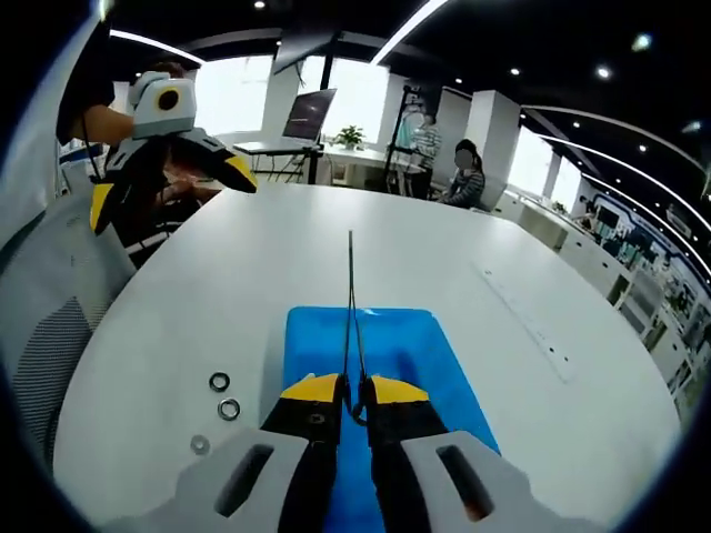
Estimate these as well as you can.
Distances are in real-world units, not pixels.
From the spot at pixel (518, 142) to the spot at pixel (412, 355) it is 5.38 metres.
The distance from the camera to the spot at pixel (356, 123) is 3.70 metres.
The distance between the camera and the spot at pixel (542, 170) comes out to 3.89 metres.
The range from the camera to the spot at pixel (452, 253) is 0.45 metres.
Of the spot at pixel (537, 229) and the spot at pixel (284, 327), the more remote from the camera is the spot at pixel (537, 229).
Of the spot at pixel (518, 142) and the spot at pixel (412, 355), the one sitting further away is the spot at pixel (518, 142).
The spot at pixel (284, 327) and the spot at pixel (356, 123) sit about 4.45 metres from each other.
